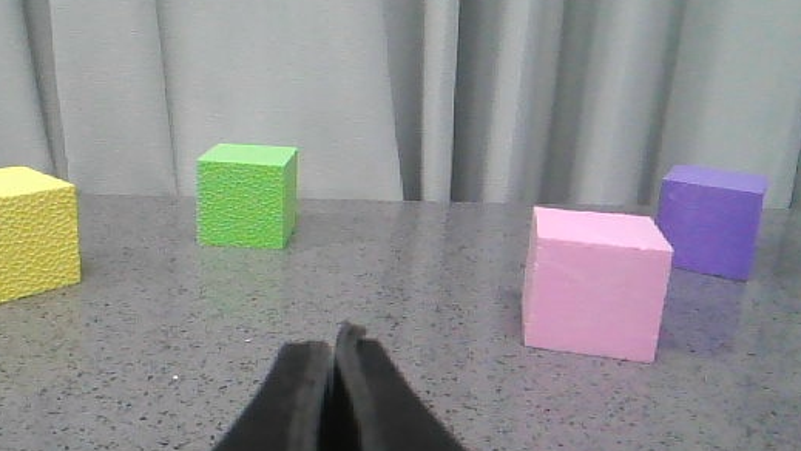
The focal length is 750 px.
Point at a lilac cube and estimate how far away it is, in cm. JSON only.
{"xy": [707, 206], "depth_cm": 49.8}
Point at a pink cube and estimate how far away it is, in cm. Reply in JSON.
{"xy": [598, 271], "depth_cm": 37.1}
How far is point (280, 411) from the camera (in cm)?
9.3
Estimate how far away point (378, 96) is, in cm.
63.7
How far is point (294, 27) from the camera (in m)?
0.619
